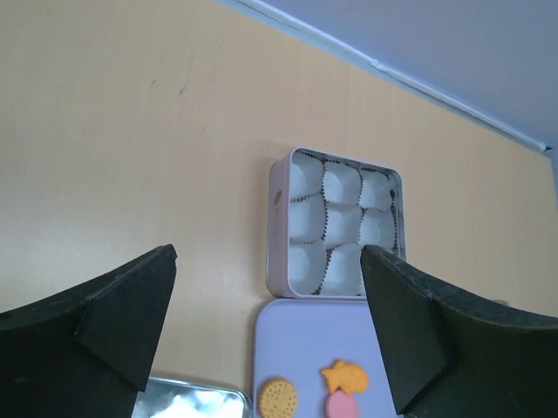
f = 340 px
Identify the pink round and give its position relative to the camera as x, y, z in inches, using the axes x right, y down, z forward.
3.0, 9.3, 16.4

